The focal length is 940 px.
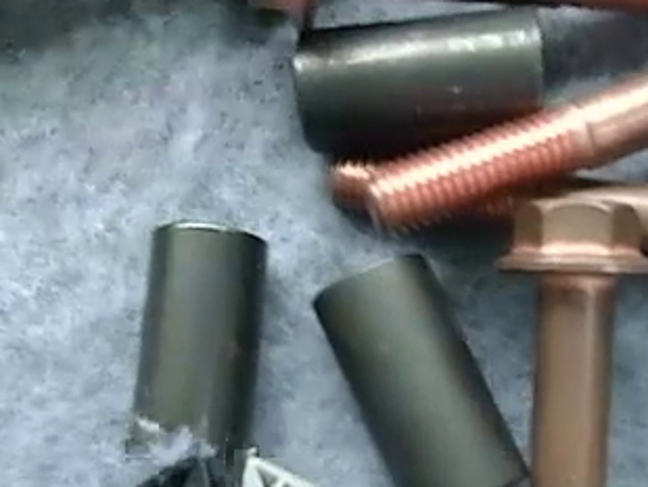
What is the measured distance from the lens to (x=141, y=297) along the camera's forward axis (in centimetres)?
14.9

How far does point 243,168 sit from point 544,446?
2.50 inches

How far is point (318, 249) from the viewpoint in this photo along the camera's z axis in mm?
147

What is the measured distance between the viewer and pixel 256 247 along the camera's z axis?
0.135 m

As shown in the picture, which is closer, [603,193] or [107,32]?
[603,193]

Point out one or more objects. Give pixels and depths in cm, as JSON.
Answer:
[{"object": "sleeve", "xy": [201, 331], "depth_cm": 13.0}]

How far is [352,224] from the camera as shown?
147 millimetres

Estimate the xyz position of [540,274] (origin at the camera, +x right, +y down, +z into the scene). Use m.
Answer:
(0.027, 0.004, 0.119)

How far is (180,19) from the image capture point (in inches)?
6.25

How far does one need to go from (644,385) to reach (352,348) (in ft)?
0.138

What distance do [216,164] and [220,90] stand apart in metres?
0.012

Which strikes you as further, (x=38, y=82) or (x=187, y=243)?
(x=38, y=82)

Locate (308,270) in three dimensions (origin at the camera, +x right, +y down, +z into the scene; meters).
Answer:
(-0.002, 0.004, 0.146)

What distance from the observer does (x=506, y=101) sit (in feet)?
0.439

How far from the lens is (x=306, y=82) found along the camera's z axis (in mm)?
137

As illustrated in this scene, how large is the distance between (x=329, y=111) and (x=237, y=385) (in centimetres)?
4.1

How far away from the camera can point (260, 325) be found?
0.136 m
